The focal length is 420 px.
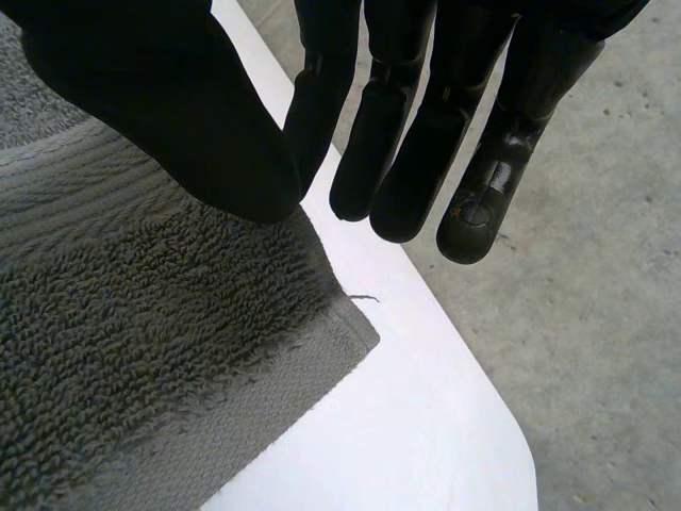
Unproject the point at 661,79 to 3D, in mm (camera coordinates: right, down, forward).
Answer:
(318, -169, 406)

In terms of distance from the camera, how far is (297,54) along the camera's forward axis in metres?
0.546

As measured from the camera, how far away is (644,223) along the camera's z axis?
431mm

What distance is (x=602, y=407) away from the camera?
47.5 cm

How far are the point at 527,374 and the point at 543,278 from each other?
0.392 feet

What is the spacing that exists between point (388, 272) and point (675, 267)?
0.293 meters

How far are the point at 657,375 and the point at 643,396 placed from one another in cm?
2.9

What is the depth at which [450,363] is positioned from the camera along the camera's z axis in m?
0.451

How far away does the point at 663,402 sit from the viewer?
0.450m

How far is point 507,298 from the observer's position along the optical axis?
0.496 m

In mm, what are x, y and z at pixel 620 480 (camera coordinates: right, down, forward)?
(328, 264, 480)

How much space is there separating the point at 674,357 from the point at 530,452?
19.1cm

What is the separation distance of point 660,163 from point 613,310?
0.159m

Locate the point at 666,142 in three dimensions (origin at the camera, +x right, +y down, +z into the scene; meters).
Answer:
(0.328, -0.109, 0.413)

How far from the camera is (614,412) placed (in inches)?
18.53

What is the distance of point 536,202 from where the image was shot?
0.466 m

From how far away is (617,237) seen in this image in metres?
0.442

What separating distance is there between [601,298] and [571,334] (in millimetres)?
52
